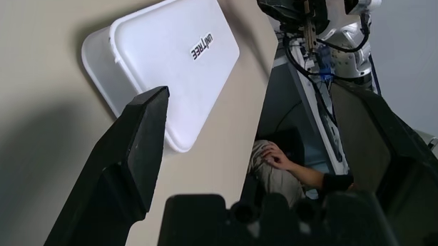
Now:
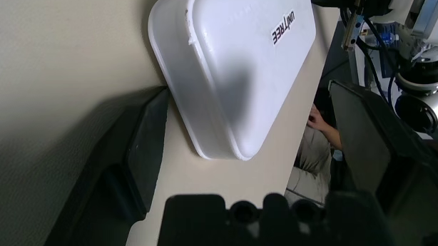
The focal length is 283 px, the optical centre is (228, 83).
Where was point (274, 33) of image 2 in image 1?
[193, 51]
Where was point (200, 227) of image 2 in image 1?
on the gripper
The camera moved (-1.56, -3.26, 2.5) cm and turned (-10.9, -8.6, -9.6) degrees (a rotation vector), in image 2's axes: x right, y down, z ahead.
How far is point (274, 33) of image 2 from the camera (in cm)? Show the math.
In image 1: (193, 51)
Lens distortion: small
Corrected for the turn = (193, 51) rotated by (10.9, 8.6, 9.6) degrees = (246, -7)
Disparity in y = -7 - 33 = -40 px
Pixels from centre = -7 - 83 = -90 px
Depth = (focal length · move down - pixels from centre · move ahead) / disparity = (283 · (-3.26) - (-90) · 2.5) / (-40) = (-922.58 - (-225)) / (-40) = -697.58 / (-40) = 17.4 cm
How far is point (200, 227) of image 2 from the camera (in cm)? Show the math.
In image 1: it moves with the camera, so can't triangulate
Depth by eye ≈ 6.0 cm
